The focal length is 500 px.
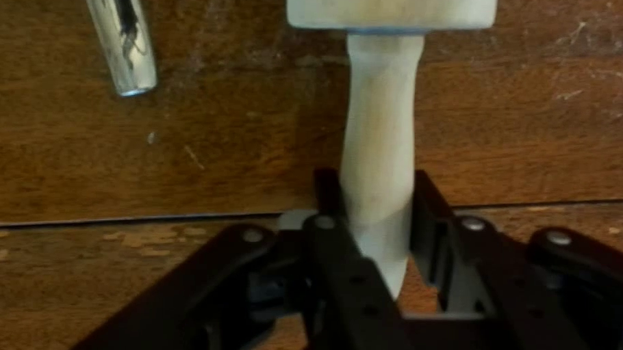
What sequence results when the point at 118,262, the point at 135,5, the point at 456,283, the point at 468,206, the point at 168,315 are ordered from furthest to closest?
the point at 468,206 → the point at 118,262 → the point at 135,5 → the point at 456,283 → the point at 168,315

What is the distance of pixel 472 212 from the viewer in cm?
20.0

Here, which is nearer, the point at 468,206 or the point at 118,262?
the point at 118,262

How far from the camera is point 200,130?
0.560 feet

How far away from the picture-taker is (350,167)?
6.07 inches

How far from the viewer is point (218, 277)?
0.105 meters

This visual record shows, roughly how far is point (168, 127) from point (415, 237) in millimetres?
90

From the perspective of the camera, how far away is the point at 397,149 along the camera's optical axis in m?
0.150

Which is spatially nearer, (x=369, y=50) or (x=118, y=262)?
(x=369, y=50)

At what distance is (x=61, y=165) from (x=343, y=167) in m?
0.095

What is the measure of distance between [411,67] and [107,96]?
0.098 m

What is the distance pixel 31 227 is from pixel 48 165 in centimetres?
2.4

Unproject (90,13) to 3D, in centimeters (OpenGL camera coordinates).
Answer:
(-7.0, 5.2, -15.4)

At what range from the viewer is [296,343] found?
0.201 m

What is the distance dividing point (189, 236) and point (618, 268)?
12.9cm

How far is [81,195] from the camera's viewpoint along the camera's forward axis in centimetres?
16.9

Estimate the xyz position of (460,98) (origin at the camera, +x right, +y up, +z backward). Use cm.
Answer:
(5.4, 2.8, -18.6)

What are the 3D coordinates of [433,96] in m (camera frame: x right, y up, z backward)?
(0.044, 0.029, -0.184)

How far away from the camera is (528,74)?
7.43 inches

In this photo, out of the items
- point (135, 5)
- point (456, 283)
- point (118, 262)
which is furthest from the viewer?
point (118, 262)

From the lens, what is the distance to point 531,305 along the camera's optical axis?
0.095 metres

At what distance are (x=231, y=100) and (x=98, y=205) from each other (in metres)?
0.059

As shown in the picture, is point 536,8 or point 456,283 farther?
point 536,8
